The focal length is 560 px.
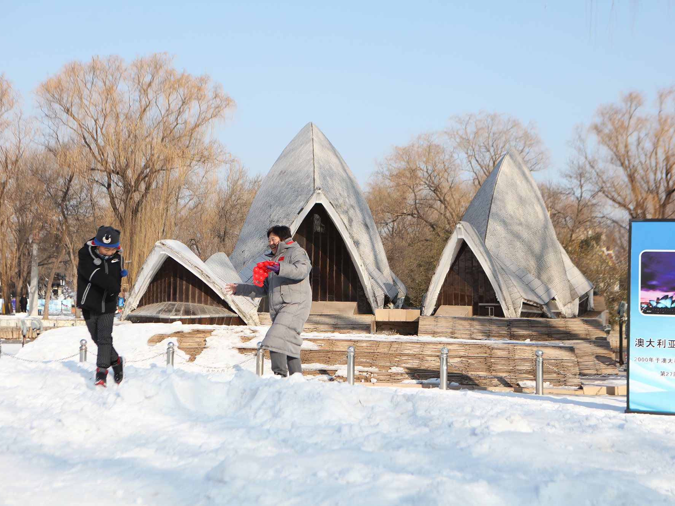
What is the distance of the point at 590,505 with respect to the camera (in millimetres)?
2550

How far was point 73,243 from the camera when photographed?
3033 cm

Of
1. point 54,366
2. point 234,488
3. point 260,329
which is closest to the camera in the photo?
point 234,488

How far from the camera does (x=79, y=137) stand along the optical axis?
2190 cm

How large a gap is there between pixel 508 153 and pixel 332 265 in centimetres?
892

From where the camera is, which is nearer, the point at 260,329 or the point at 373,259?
the point at 260,329

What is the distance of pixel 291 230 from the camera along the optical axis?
17814mm

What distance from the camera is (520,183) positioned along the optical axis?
69.3 feet

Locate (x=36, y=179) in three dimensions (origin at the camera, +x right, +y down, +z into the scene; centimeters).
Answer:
(-1362, -331, 2556)

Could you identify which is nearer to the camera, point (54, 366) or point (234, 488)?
point (234, 488)

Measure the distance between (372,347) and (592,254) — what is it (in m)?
22.0

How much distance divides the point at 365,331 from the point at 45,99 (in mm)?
16531

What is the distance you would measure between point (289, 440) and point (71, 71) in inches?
888

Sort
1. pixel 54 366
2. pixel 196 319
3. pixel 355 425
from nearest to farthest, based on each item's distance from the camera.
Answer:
1. pixel 355 425
2. pixel 54 366
3. pixel 196 319

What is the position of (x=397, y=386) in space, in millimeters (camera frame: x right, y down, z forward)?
(817, 1812, 7624)

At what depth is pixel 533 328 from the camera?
1293cm

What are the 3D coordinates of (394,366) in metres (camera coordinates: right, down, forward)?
(0.92, 1.83, 9.04)

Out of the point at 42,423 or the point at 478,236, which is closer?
the point at 42,423

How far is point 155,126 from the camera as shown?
73.3ft

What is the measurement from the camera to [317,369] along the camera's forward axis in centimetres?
910

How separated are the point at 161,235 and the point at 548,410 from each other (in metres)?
19.7

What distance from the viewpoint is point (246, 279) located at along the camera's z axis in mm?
17283

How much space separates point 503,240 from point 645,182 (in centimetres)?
1061
